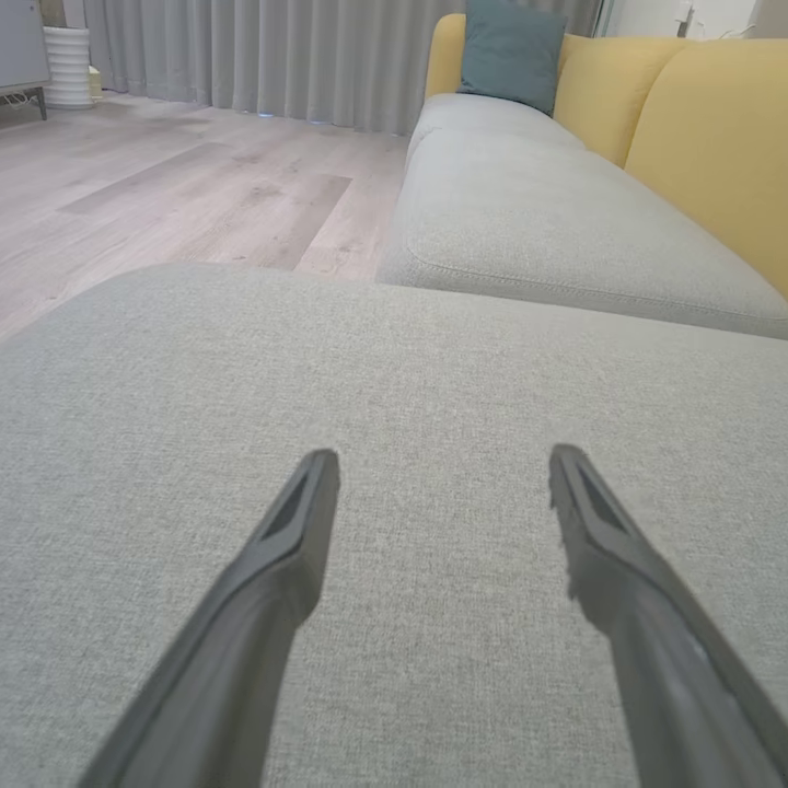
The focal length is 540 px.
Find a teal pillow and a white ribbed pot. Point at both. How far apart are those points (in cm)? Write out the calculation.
Teal pillow: pixel (511, 31), depth ≈ 236.8 cm
White ribbed pot: pixel (69, 39), depth ≈ 250.6 cm
Offset across the image ≈ 213.6 cm
Depth offset = 250.6 − 236.8 = 13.8 cm
Total distance = √(offset across the image² + depth offset²) = √(213.6² + 13.8²) = 214.0 cm
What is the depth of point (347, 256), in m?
1.547
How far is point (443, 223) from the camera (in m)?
0.718
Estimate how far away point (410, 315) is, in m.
0.414
